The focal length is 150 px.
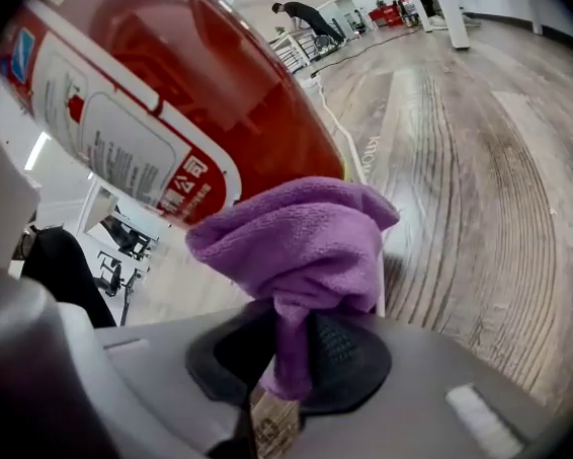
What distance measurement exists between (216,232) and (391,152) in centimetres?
19.2

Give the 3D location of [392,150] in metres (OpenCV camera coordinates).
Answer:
(0.122, -0.091, 0.143)

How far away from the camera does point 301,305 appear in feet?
0.279

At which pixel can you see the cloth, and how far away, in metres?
[302, 240], 0.080 metres

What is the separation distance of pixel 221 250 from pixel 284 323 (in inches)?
2.25

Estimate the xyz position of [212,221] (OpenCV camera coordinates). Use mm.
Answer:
(-42, -4, 82)

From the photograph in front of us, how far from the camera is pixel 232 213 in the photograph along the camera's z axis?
0.264ft

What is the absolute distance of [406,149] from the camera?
0.427 ft

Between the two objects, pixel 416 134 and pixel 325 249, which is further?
pixel 416 134

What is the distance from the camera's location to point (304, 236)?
0.079 meters

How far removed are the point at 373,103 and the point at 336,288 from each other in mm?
300

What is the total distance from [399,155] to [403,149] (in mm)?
11

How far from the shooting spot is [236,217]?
0.080m

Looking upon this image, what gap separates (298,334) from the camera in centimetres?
8.5

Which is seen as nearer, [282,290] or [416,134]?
[282,290]

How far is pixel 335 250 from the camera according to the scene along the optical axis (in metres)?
0.074

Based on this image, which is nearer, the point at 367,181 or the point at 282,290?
the point at 282,290

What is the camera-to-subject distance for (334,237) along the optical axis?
75 millimetres
